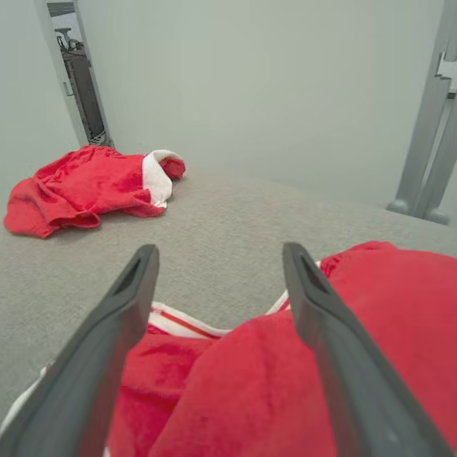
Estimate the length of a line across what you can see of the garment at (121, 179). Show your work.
True span ≈ 23.9 cm
Endpoints: (7, 203), (185, 167)
Apparent span = √((185 - 7)² + (203 - 167)²) = 182 px
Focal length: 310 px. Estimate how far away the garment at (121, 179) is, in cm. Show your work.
Distance = focal length × true span / apparent span = 310 × 23.9 / 182 = 40.7 cm
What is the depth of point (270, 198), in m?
0.401
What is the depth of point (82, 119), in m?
0.902
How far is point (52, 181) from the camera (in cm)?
47.7
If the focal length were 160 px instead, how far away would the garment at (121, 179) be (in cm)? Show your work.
Distance = focal length × true span / apparent span = 160 × 23.9 / 182 = 21.0 cm
